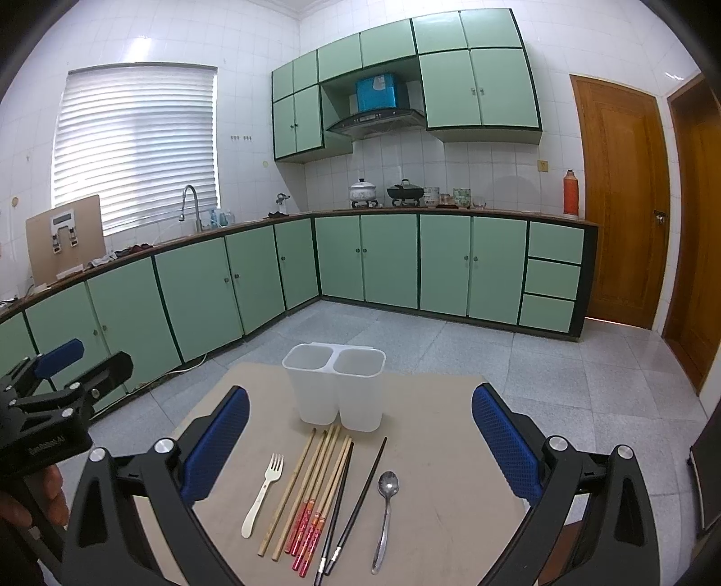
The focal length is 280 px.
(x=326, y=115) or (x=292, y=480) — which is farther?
(x=326, y=115)

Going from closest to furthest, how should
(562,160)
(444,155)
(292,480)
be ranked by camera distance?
(292,480), (562,160), (444,155)

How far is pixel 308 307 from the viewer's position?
2.394 metres

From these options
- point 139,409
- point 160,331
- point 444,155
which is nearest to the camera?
point 139,409

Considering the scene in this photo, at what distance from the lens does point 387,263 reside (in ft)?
6.750

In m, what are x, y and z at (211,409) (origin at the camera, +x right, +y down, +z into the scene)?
(-0.300, 0.205, 0.470)

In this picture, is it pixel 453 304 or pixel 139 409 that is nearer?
pixel 139 409

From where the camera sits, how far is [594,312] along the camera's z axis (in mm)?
1712

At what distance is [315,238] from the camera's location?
2344mm

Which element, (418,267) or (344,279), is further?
(344,279)

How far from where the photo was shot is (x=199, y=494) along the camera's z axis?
63 millimetres

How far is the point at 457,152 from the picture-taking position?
1.937m

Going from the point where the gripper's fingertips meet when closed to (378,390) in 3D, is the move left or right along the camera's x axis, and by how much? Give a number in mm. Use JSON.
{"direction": "right", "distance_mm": 24}

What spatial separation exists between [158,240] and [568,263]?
9.172ft

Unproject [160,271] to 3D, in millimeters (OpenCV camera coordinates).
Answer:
(-1130, -203, 1256)

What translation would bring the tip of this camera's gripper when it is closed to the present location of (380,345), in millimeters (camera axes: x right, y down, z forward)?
(118, 203, 1565)

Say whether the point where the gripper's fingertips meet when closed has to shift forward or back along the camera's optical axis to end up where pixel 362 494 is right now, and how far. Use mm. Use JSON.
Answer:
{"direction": "forward", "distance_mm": 176}

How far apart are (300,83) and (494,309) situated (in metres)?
2.564

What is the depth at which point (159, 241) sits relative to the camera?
1624 millimetres

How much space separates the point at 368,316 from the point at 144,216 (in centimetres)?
191.2

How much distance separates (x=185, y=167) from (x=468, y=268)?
7.463ft

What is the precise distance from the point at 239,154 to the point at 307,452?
8.329 ft

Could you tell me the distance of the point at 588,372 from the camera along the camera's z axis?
3.803ft

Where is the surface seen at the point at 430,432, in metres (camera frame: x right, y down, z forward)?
(0.112, 0.202, 0.404)

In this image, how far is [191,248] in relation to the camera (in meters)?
1.390

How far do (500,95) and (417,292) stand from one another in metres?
1.558

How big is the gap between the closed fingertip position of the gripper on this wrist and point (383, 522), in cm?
26.3
